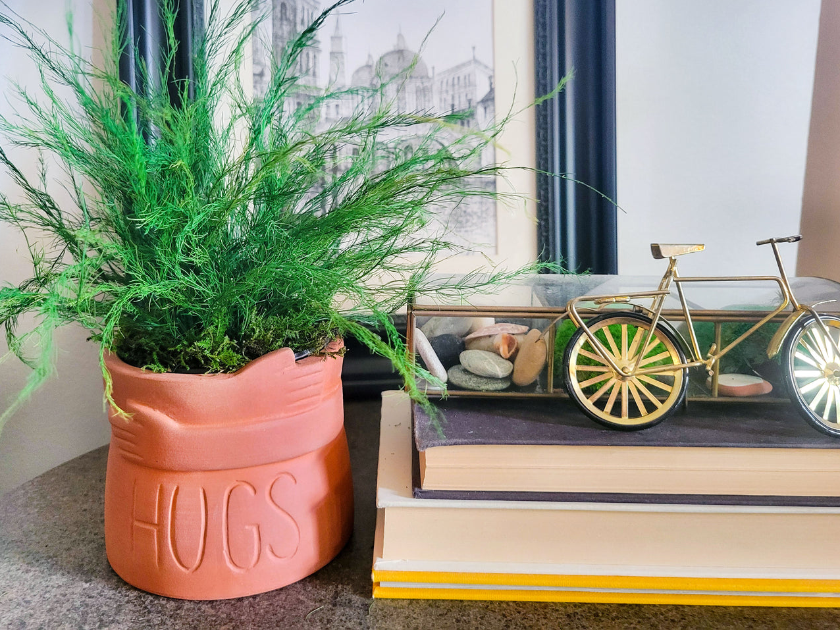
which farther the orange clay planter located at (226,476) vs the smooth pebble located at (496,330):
the smooth pebble
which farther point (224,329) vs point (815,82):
point (815,82)
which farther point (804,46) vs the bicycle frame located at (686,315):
point (804,46)
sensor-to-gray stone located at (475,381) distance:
35 centimeters
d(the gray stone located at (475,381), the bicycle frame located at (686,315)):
10 centimeters
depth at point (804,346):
31 centimeters
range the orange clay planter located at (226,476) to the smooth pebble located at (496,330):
14 centimeters
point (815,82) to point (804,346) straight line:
30 centimeters
